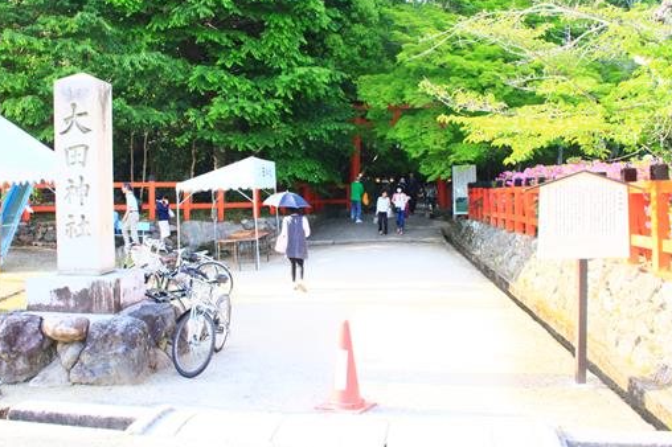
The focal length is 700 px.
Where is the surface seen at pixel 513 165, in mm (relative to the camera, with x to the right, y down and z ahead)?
(6190, -2009, 24305)

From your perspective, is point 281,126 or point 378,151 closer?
point 281,126

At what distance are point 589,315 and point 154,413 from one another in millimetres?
5693

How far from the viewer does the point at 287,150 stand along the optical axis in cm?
2076

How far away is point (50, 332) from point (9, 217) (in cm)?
699

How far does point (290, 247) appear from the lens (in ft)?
41.0

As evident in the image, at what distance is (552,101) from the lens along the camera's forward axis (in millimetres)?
13727

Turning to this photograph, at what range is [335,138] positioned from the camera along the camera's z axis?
22.7 metres

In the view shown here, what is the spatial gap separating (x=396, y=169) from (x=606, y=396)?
89.8 feet

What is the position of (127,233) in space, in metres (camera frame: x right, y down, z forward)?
(-5.25, 0.25, 17.49)

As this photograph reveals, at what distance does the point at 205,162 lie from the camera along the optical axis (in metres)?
24.3

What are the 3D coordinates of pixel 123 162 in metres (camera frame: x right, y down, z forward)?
(-7.49, -2.17, 24.39)

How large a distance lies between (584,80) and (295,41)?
8.72m

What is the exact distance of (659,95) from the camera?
426 inches

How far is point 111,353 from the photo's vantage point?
698 cm

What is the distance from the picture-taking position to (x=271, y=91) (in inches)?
754

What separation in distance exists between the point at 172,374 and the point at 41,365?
1.33m

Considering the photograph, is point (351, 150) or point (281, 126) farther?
point (351, 150)

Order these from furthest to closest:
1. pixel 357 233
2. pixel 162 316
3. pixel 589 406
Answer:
pixel 357 233, pixel 162 316, pixel 589 406

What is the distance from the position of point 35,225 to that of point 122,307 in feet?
45.4

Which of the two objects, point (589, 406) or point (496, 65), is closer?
point (589, 406)

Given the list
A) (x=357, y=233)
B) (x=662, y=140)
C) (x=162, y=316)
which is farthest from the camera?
(x=357, y=233)

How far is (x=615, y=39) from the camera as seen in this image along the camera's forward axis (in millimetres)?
11218
